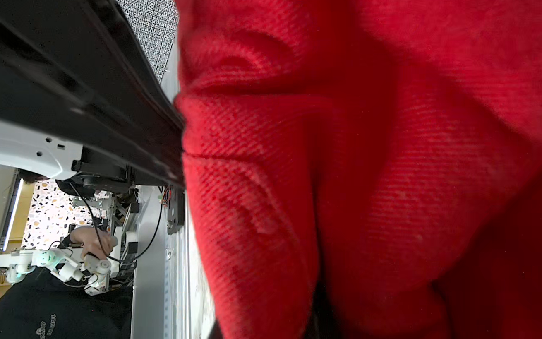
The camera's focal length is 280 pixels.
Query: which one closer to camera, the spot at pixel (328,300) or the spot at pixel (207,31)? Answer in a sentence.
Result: The spot at pixel (207,31) is in front.
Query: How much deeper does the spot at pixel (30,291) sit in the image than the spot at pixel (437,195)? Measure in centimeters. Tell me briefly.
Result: Approximately 91.3 centimetres.
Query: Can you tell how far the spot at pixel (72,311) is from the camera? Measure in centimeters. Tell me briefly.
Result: 99.9 centimetres from the camera.
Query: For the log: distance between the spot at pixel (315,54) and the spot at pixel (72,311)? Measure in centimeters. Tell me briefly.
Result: About 126.6 centimetres, straight-line.
